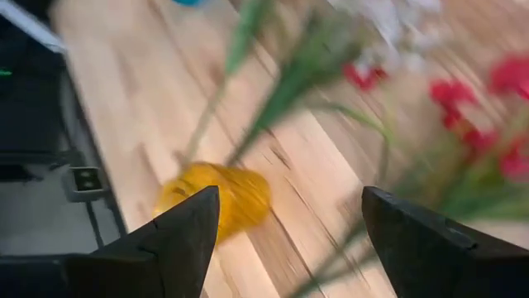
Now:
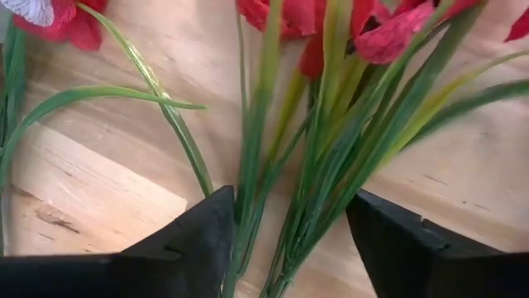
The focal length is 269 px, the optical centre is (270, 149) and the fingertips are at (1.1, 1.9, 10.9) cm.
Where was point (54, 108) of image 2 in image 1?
[322, 106]
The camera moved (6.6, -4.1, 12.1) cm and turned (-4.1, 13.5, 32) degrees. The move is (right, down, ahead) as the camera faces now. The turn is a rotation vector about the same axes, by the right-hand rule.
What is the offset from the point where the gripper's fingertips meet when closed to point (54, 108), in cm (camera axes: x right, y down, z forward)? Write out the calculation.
In image 1: (322, 106)
Lens distortion: small
With the camera's turn undone = (322, 106) rotated by (4.1, -13.5, -32) degrees = (225, 83)
Disparity in x = 225 - 54 = 171 px
Pixels from centre = 225 - 270 = -45 px
Depth = (focal length * move right - pixels from centre * move ahead) / disparity = (269 * 6.6 - (-45) * 12.1) / 171 = (1775.4 - (-544.5)) / 171 = 2319.9 / 171 = 13.6 cm
Right of the camera ≈ -11.1 cm
Down from the camera ≈ -2.1 cm
From the fingertips = (right, down, depth) - fingertips = (-11.1, -2.1, 13.6) - (1.1, 1.9, 10.9) = (-12.2, -4.0, 2.7) cm
Would the fingertips close on that exact spot? no
